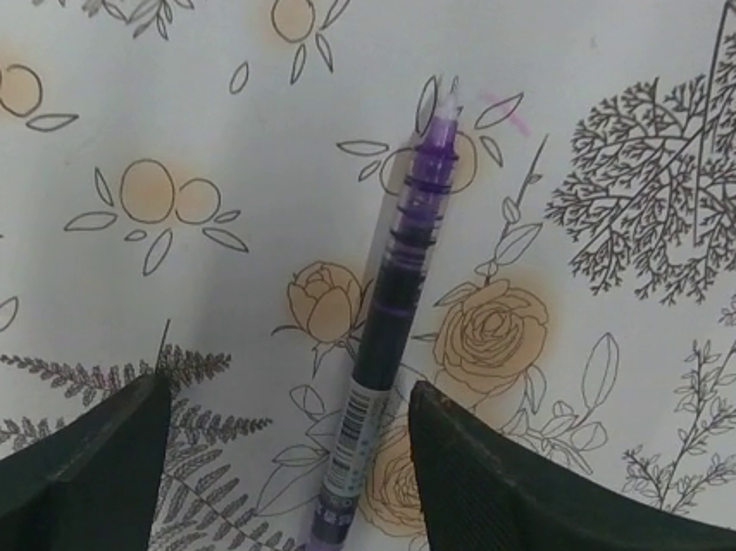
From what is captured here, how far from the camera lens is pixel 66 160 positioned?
0.410 feet

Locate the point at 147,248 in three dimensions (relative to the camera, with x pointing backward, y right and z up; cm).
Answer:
(-13.5, -4.5, 0.5)

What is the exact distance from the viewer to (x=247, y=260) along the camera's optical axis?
0.140 metres

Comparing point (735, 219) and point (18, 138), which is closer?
point (18, 138)

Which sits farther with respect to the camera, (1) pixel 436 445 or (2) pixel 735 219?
(2) pixel 735 219

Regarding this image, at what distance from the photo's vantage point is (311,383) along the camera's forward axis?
0.154 m

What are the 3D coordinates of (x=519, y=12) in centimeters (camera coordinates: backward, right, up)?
(-13.2, 2.8, 4.9)

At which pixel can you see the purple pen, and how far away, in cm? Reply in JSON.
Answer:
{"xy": [388, 343], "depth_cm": 14.4}

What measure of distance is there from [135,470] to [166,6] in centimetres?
8.3

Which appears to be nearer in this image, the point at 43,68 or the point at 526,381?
the point at 43,68

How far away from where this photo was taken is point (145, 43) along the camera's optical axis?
0.396 ft

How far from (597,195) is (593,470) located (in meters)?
0.075

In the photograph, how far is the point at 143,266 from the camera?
13.6 centimetres

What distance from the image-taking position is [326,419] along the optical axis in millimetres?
158

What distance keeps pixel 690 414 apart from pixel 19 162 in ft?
0.548

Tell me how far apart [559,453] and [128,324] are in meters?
0.111

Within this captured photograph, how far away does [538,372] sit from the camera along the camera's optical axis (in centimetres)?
16.5

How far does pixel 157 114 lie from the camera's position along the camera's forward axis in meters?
0.125
